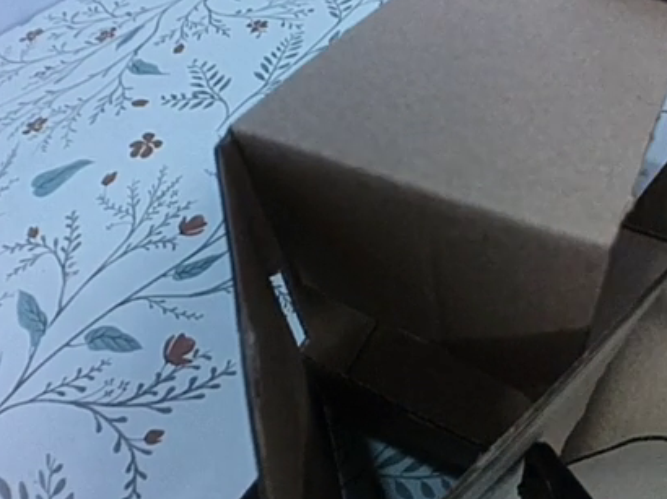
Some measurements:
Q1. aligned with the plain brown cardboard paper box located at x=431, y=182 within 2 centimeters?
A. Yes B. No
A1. B

